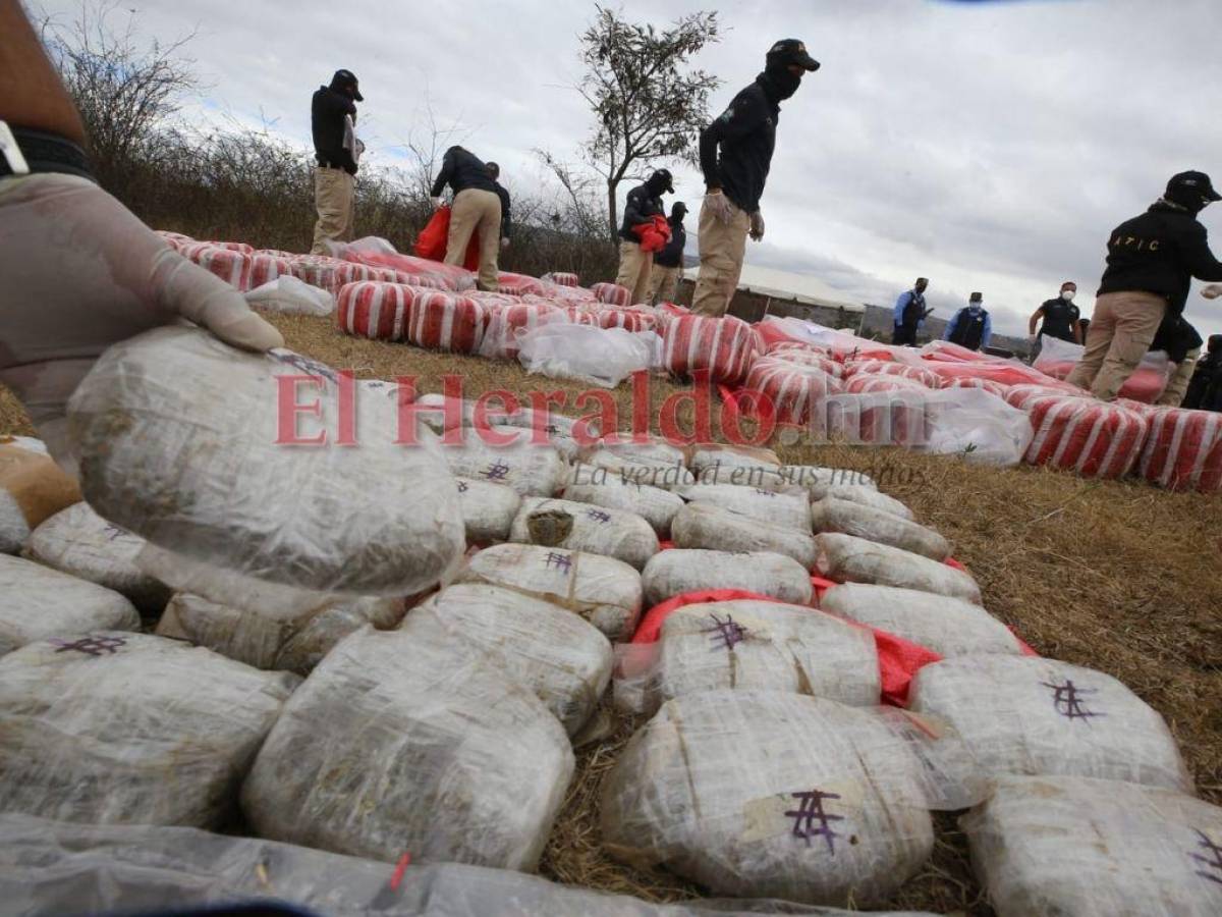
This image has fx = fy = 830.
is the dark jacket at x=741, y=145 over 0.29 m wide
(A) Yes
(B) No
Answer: A
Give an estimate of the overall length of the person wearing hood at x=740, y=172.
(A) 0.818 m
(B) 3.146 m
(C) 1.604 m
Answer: C
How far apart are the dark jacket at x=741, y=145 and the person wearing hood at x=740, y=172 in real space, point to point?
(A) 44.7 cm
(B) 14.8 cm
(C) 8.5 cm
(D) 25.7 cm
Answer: B
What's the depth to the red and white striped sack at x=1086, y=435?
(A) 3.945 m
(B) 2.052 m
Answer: A
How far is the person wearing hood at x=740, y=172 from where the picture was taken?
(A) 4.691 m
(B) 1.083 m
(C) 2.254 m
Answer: A
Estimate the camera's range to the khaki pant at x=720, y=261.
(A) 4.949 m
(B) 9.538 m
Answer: A
